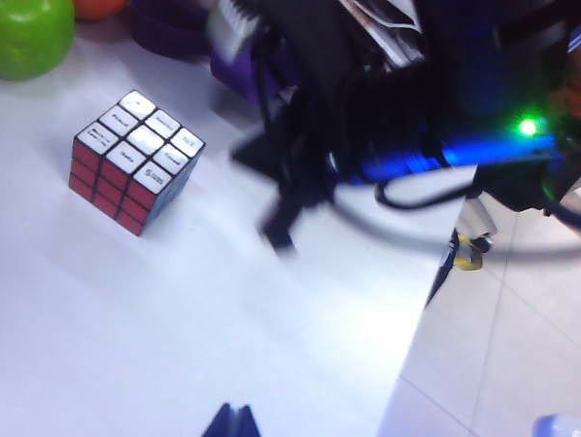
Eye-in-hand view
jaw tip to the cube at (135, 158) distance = 0.20m.
